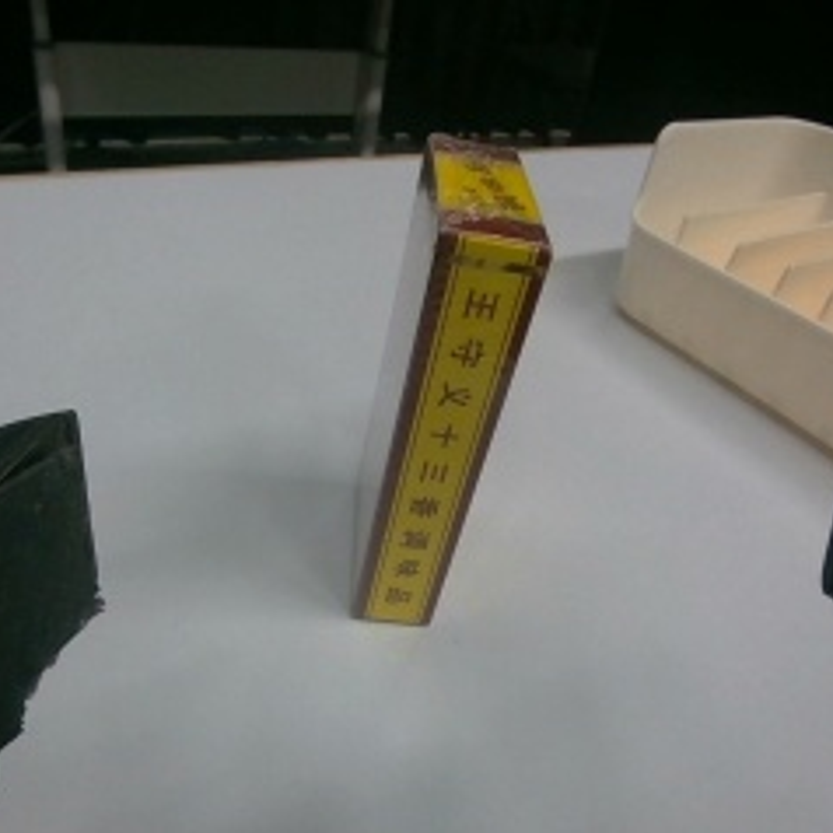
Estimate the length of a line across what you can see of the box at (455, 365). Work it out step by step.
Physical size ≈ 13.3 cm
Endpoints: (405, 624), (499, 147)
Apparent size = √((499 - 405)² + (624 - 147)²) = 486 px
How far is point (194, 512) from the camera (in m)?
0.244
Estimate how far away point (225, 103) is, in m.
1.858
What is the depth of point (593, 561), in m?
0.254
